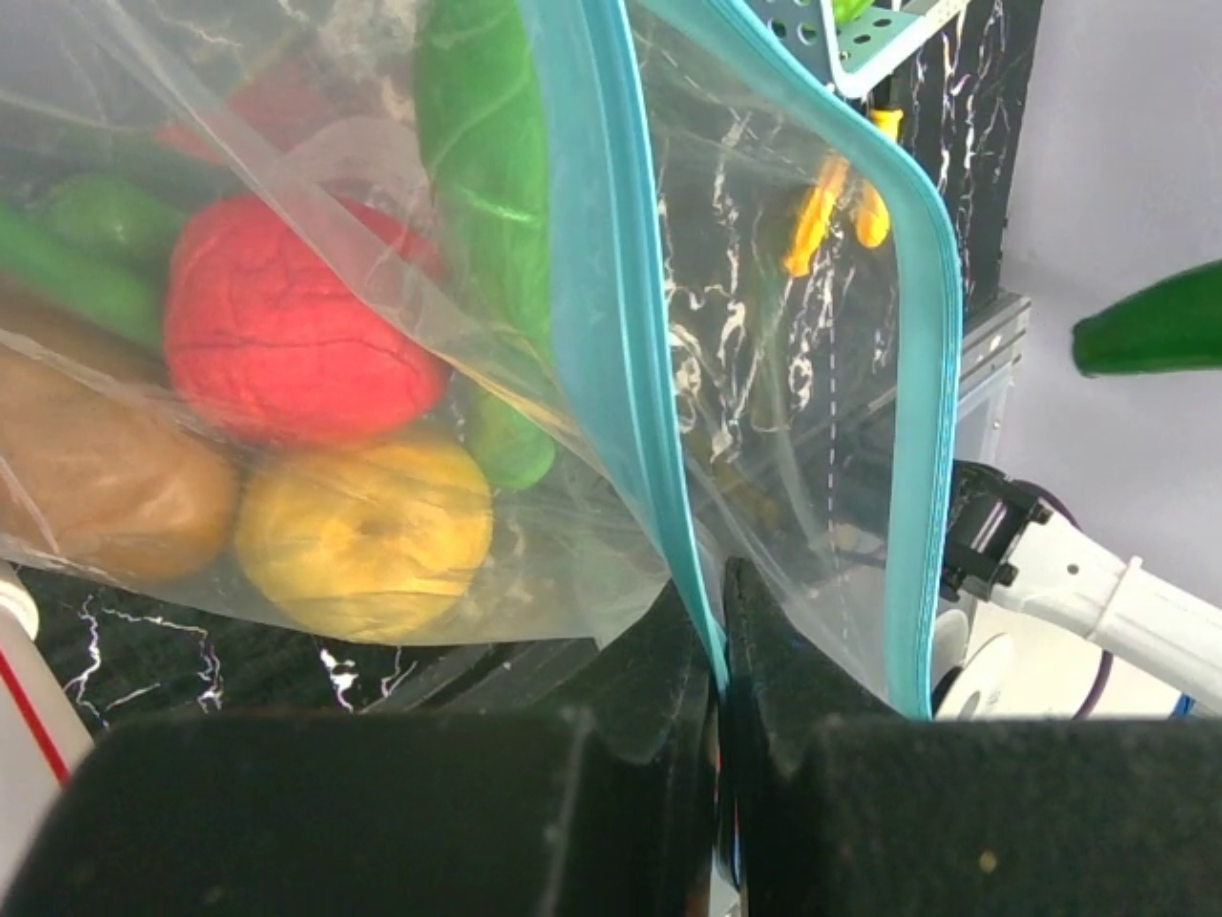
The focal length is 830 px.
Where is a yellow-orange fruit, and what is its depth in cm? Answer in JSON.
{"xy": [361, 539], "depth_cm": 22.9}
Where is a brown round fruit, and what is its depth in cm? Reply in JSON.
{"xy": [73, 478], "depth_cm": 20.9}
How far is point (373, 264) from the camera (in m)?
0.216
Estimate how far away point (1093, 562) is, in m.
0.509
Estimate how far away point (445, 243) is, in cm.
21.7
